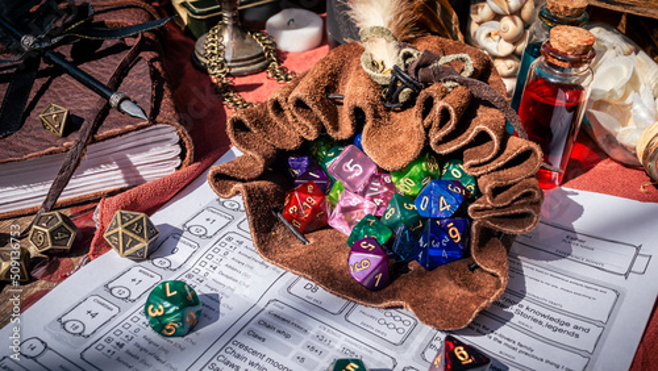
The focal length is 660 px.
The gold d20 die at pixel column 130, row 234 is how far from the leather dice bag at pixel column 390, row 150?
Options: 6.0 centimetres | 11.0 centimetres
11.0 centimetres
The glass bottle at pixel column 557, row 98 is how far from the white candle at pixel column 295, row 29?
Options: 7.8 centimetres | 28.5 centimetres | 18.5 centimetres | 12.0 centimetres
18.5 centimetres
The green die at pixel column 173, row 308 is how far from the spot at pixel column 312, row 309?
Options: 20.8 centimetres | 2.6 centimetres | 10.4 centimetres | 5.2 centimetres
5.2 centimetres
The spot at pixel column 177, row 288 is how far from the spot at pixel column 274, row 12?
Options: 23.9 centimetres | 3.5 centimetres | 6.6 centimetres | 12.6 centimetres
23.9 centimetres
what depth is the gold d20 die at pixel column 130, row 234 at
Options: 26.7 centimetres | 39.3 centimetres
26.7 centimetres
